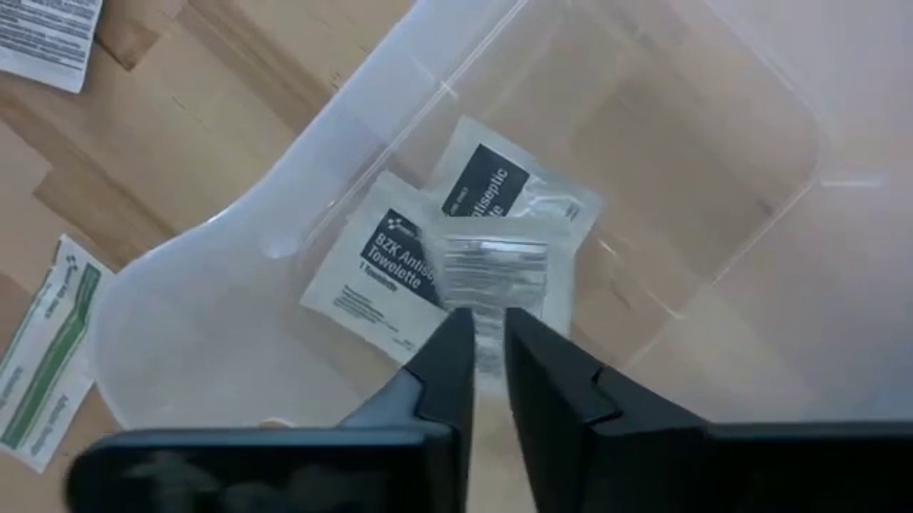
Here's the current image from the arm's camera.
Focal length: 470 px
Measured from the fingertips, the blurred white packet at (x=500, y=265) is five centimetres away.
